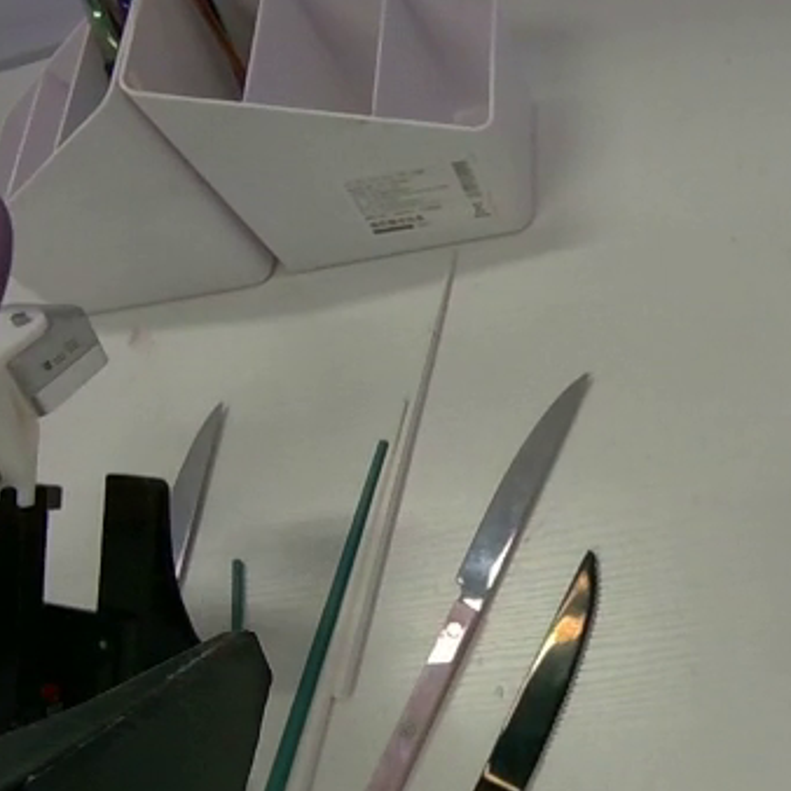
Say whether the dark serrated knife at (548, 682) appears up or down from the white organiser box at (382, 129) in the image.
Down
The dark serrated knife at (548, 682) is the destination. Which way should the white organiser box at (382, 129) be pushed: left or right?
Right
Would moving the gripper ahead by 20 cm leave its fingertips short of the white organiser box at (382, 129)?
Yes
